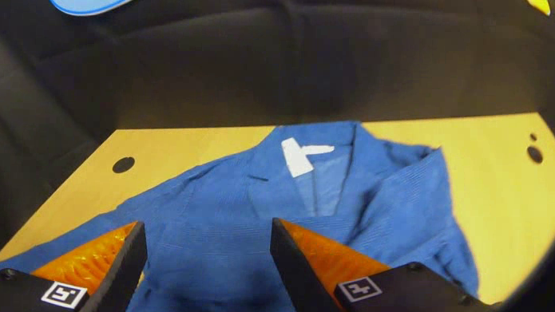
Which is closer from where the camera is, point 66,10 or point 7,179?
point 66,10

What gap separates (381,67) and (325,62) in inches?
4.17

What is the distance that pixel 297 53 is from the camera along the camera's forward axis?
405 millimetres

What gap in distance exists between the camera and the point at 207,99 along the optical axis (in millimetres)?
491

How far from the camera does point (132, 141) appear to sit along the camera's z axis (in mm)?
534

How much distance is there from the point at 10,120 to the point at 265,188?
65.6cm

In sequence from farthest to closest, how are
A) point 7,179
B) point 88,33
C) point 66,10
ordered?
point 7,179 → point 88,33 → point 66,10

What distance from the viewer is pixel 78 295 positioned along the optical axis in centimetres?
5.3

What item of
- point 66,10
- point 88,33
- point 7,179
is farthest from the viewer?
point 7,179

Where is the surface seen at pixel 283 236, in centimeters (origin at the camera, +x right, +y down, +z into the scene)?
(0.5, 5.0, 13.6)

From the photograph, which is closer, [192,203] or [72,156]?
[192,203]

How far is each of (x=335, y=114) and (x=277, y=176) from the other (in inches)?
7.74

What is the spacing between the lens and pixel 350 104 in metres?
0.48

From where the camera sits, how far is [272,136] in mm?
495

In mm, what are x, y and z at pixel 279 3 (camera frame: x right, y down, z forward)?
(19, -262, 332)

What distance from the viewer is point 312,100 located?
0.48 metres

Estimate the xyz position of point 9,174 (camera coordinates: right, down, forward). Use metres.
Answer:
(-0.795, 0.103, 0.455)

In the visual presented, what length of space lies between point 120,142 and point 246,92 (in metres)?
0.34

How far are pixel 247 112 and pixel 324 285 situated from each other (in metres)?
0.46

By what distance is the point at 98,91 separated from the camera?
0.46m

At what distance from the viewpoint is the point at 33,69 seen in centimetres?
36.8

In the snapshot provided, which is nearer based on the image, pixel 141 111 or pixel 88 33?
pixel 88 33

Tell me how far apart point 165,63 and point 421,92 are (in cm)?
50.7
